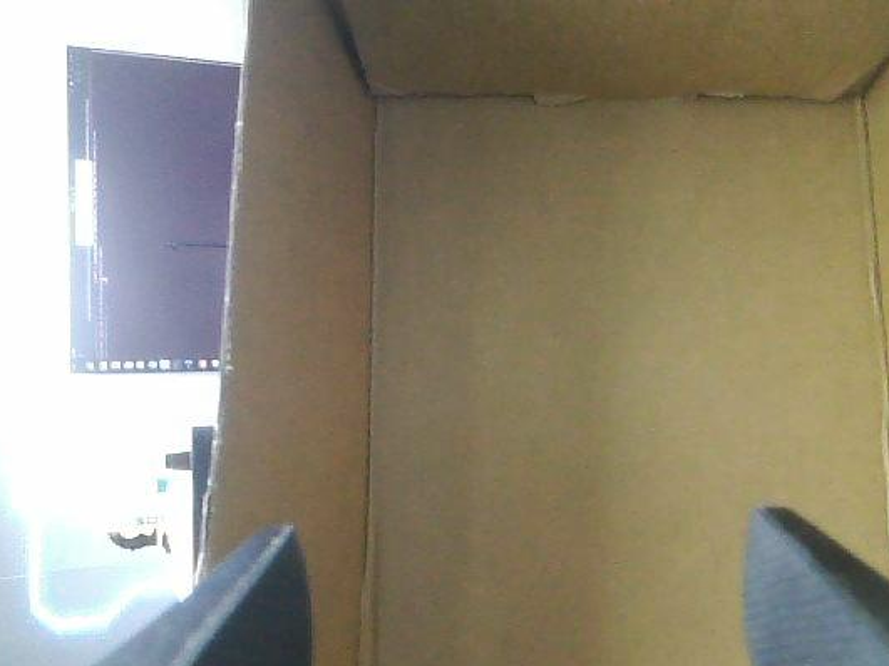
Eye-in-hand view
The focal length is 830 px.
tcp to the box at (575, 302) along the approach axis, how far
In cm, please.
18 cm or so.
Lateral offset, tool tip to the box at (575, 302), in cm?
About 2 cm right, I think.
